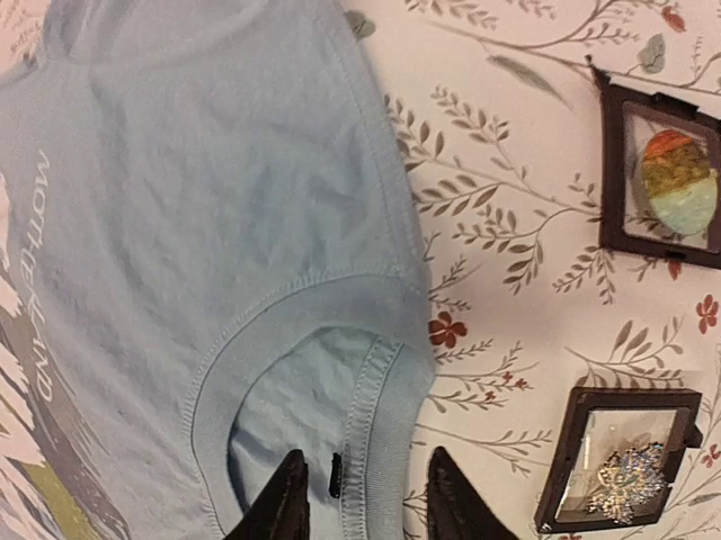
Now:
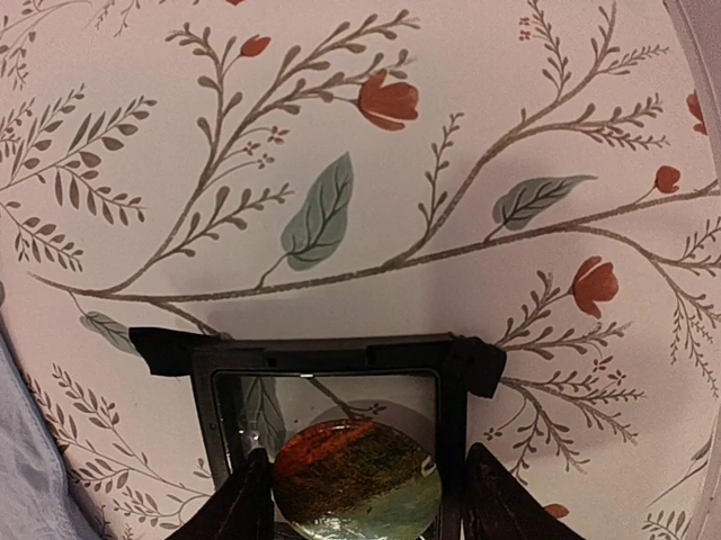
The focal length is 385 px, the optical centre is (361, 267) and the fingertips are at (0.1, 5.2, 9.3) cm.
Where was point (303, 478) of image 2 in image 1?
[662, 160]
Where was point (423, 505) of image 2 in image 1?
[711, 199]
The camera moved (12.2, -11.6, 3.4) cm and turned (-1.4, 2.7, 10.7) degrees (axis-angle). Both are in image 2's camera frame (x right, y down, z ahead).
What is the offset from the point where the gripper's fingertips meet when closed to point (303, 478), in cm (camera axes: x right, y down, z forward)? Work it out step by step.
In image 1: (662, 160)
Lens distortion: too large to triangulate
Depth ≈ 8.2 cm
Right of the camera ≈ -1.4 cm
Down from the camera ≈ 5.0 cm
From the fingertips = (right, down, depth) - fingertips = (-1.4, 5.0, 8.2) - (0.1, 5.2, 9.3) = (-1.5, -0.2, -1.1) cm
Between the fingers? yes
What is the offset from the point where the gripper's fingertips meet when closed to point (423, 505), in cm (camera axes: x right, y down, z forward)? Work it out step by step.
In image 1: (711, 199)
Lens distortion: too large to triangulate
Depth ≈ 8.1 cm
Right of the camera ≈ 1.5 cm
Down from the camera ≈ 5.8 cm
From the fingertips = (right, down, depth) - fingertips = (1.5, 5.8, 8.1) - (0.1, 5.2, 9.3) = (1.4, 0.6, -1.2) cm
Between the fingers? yes
